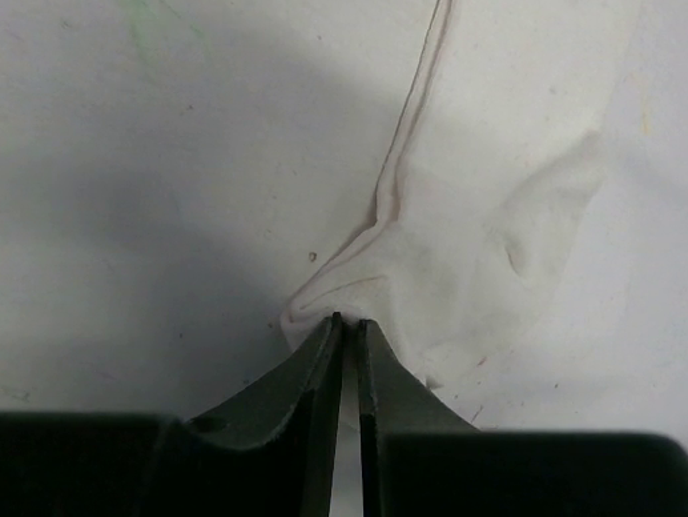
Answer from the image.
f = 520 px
Estimate depth: the surface at [105, 313]. Report lengths in millimetres. Just the number. Answer: 122
Check whether the distance from the camera to the surface at [322, 393] is below 200 mm. Yes or no? Answer: Yes
What's the range from the camera to the surface at [103, 108]? Report lengths in millimetres. Just the number. Answer: 109
Depth-wise, the surface at [297, 23] or the surface at [592, 132]: which comes first? Answer: surface at [297, 23]
How far is the surface at [103, 108] from the surface at [322, 393]? Report lengths in millimetres. Just the number. Answer: 74
how far apart the surface at [487, 103] and the surface at [592, 132]
Report lengths in millimetres. Just the number. Answer: 69
